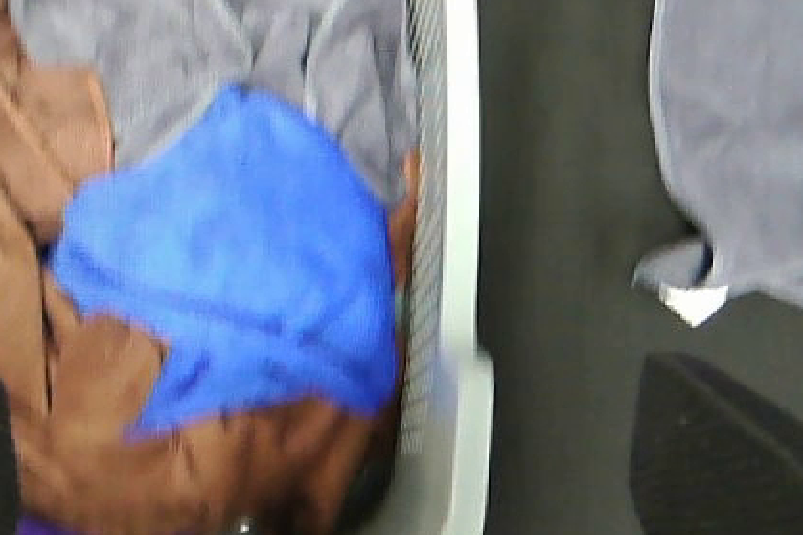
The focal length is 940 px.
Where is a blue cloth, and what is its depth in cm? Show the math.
Pixel: (238, 244)
Edges: (53, 271), (387, 242)
Size in the image = sqrt((387 - 53)^2 + (271 - 242)^2) = 335 px
Actual size: about 15.1 cm
Depth = focal length * actual size / size in the image = 940 * 15.1 / 335 = 42.4 cm
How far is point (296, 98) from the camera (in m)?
0.432
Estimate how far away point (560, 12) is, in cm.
50.3
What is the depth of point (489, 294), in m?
0.461
